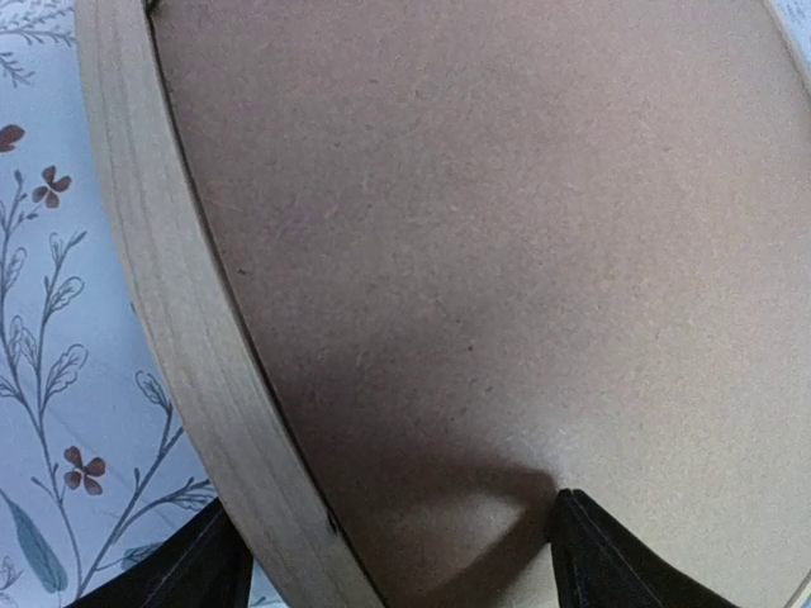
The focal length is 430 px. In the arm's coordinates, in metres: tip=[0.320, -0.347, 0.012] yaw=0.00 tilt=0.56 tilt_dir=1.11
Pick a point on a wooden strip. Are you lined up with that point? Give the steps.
Wooden strip: at (181, 297)
Going straight down, the gripper lands at: (403, 516)
Offset right in the picture ≈ -0.045 m
Offset up in the picture ≈ 0.051 m
Picture right, in the arm's axes = (cos(yaw), sin(yaw)) = (cos(0.00), sin(0.00)) = (1.000, 0.000)
Picture up, in the arm's axes = (-sin(yaw), cos(yaw)) = (0.000, 1.000)
Move = offset right × picture right + offset up × picture up = -0.045 × (1.000, 0.000) + 0.051 × (0.000, 1.000) = (-0.045, 0.051) m
New position = tip + move = (0.320, -0.347) + (-0.045, 0.051) = (0.275, -0.296) m
Length of the move = √((-0.045)² + 0.051²) = 0.068 m
Lined up (within 0.02 m)? 0.068 ≥ 0.02, so no
